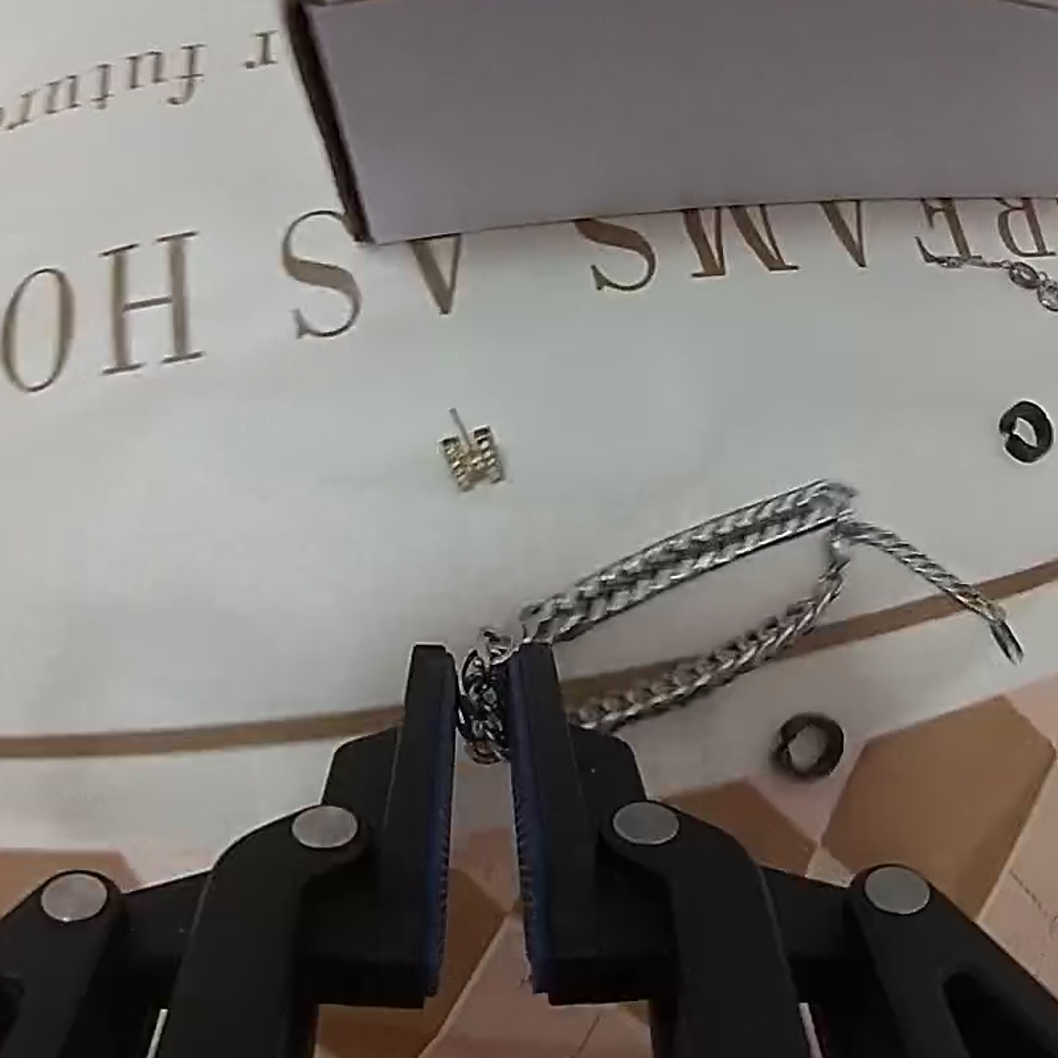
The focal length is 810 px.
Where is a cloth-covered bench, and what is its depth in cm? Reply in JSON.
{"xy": [47, 563], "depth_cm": 14.7}
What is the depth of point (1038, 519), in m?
0.147
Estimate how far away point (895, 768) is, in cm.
13.7
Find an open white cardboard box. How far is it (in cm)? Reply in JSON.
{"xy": [748, 113], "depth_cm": 12.7}
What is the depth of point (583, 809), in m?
0.086
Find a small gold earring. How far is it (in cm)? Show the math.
Location: (473, 460)
Edges: (456, 409), (481, 486)
Apparent size = √((481 - 456)² + (486 - 409)²) = 81 px
Real size ≈ 1.5 cm
Distance from the camera = focal length · real size / apparent size = 810 · 1.5 / 81 = 15.0 cm
